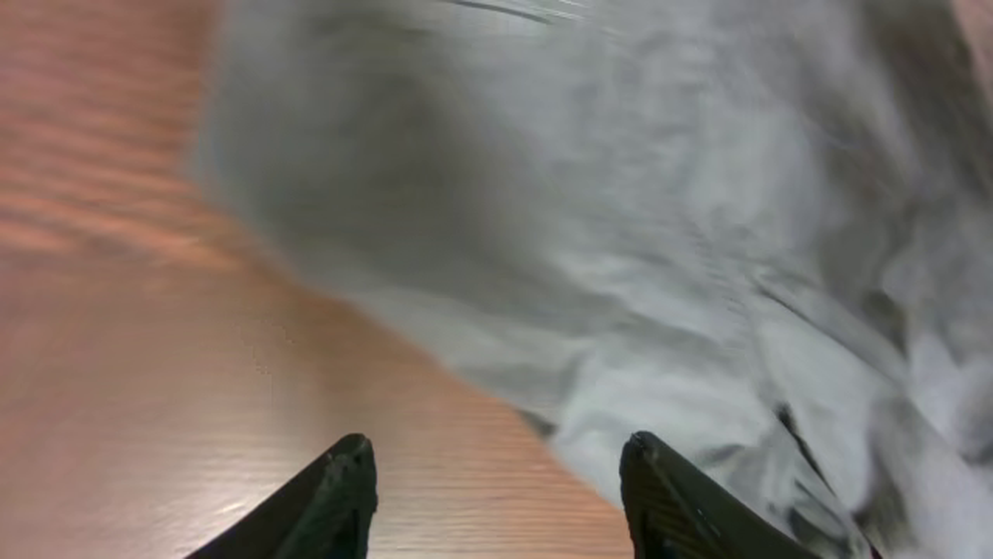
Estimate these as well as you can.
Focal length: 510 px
Relative to the gripper, the grey cloth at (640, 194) is on the right.
The camera sees the grey cloth at a depth of 29 cm.
